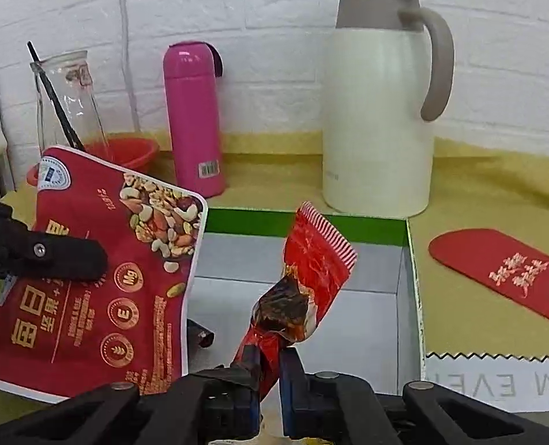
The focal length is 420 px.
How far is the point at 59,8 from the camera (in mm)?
560

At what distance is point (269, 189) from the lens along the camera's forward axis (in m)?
0.561

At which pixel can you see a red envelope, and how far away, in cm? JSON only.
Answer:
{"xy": [539, 290], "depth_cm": 32.8}

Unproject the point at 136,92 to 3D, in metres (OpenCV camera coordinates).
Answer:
(-0.205, -0.197, 0.603)

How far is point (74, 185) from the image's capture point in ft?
0.633

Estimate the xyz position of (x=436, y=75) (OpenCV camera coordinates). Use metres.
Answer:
(0.151, -0.140, 0.369)

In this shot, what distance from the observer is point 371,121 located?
1.430ft

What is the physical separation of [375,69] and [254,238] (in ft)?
0.719

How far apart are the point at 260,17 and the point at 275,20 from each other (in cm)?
2.0

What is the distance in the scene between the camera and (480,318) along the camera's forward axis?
30.8 centimetres

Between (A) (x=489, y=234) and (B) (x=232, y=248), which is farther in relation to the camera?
(A) (x=489, y=234)

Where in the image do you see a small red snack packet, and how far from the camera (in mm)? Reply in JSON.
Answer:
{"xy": [314, 255], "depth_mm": 146}

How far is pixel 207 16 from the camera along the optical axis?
535 mm

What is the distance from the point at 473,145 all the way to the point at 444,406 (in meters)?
0.531

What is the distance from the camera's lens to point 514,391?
0.235 meters

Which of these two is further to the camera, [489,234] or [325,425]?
[489,234]

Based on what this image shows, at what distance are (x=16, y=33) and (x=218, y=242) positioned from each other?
1.880 feet

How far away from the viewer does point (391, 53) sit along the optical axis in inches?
15.93

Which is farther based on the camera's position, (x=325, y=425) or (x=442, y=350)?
(x=442, y=350)
